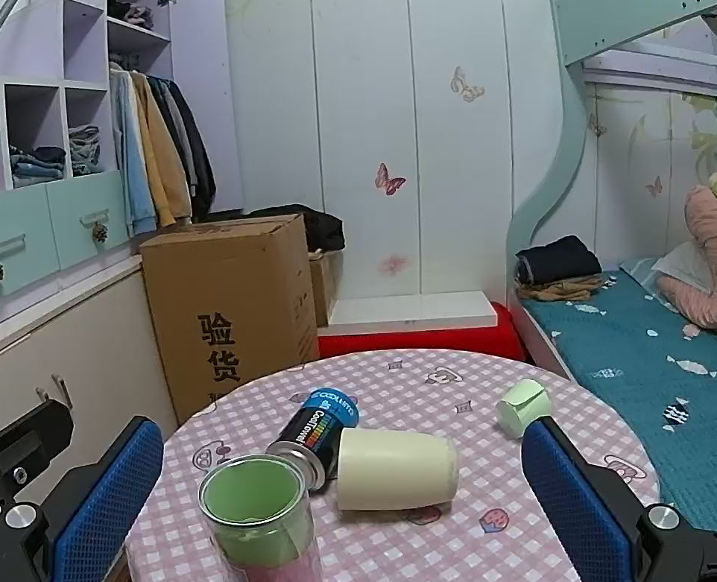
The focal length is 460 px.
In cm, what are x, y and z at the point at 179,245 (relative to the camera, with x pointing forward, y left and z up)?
(122.6, 50.6, 12.9)

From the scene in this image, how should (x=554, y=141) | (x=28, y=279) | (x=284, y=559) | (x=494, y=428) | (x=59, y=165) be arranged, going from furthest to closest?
(x=554, y=141), (x=59, y=165), (x=28, y=279), (x=494, y=428), (x=284, y=559)

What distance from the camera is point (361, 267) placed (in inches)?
77.60

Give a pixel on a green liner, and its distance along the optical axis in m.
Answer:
[263, 546], 0.237 m

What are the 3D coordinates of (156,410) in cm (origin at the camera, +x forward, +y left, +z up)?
(132.3, 63.8, -38.0)

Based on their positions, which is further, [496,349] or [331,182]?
[331,182]

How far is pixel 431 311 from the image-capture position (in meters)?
1.773

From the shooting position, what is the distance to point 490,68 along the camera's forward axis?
1670 mm

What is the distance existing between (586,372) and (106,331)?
1313mm

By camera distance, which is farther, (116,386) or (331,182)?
(331,182)

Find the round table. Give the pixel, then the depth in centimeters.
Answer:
(453, 572), 32.0 centimeters

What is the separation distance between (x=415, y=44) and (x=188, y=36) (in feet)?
3.099

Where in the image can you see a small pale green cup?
[526, 410]

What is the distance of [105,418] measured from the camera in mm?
1059

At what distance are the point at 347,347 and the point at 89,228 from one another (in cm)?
97.7

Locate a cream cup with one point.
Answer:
[396,472]

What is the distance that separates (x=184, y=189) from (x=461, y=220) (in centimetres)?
111.0

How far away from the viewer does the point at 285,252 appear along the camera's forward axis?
1.301 m

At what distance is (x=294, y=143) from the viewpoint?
182.7 centimetres

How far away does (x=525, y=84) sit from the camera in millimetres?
1675

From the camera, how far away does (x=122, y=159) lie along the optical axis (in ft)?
4.309

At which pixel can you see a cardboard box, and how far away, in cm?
(229,304), 127.2 cm
